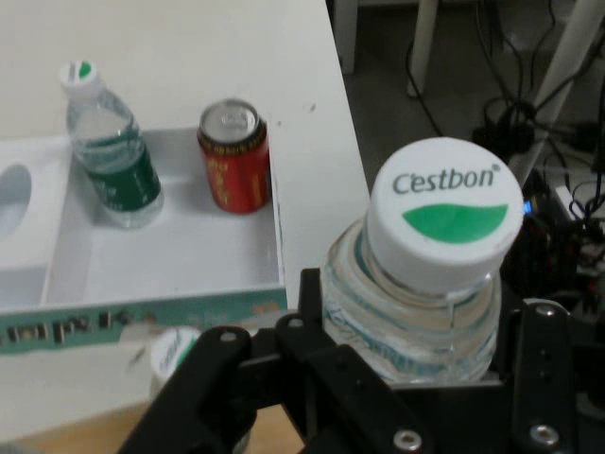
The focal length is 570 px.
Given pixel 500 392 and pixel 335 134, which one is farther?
pixel 335 134

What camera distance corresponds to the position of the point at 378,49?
1609 mm

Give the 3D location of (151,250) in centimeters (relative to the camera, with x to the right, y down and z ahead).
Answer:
(-15.3, 2.4, 57.7)

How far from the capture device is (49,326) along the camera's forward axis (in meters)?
0.482

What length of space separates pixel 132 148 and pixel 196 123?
0.184 m

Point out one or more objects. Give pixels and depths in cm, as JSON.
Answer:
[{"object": "tray bottle", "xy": [120, 173], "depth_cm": 51.7}]

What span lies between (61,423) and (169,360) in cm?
22.8

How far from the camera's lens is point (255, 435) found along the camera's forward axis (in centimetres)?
47.0

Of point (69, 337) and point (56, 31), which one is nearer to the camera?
point (69, 337)

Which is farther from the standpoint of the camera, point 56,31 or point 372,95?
point 372,95

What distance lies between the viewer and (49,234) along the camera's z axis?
1.640 ft

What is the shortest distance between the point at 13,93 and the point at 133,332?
1.285ft

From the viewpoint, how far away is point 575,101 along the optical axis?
152.5cm

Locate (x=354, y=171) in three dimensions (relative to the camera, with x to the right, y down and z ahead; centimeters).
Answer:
(5.8, -6.1, 63.9)

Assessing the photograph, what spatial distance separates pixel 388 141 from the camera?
141.8cm

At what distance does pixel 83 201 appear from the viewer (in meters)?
0.570

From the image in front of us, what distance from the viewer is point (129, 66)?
74.1 centimetres

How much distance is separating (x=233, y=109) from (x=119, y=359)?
0.816 ft
